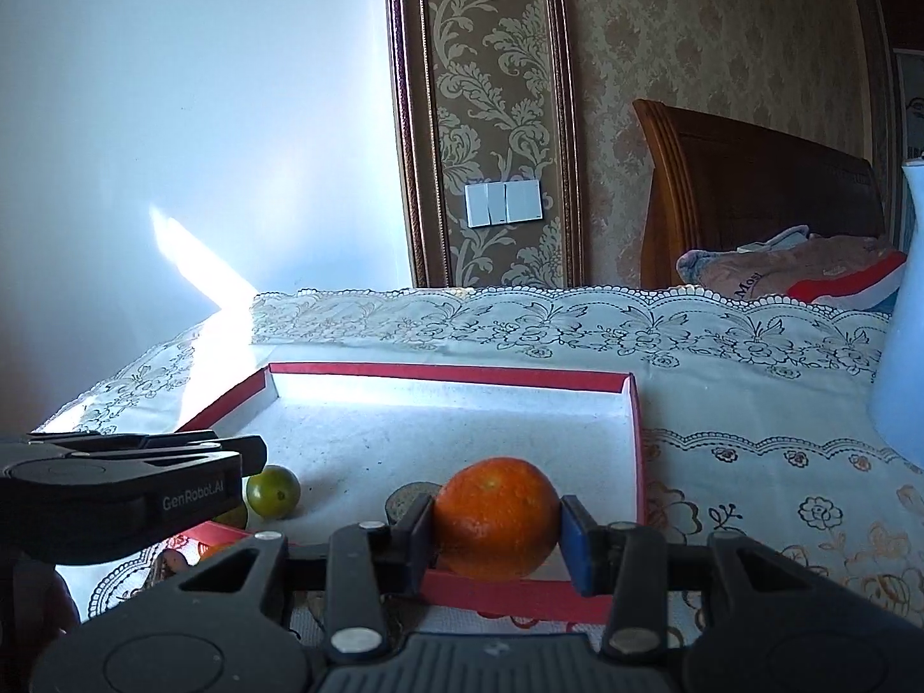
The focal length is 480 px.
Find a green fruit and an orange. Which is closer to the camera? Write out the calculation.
Green fruit: pixel (274, 492), depth ≈ 25.2 cm
Orange: pixel (497, 509), depth ≈ 12.7 cm
Compare the depths: 12.7 < 25.2
Answer: orange
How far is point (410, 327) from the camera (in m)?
0.559
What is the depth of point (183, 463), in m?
0.119
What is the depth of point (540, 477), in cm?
13.9
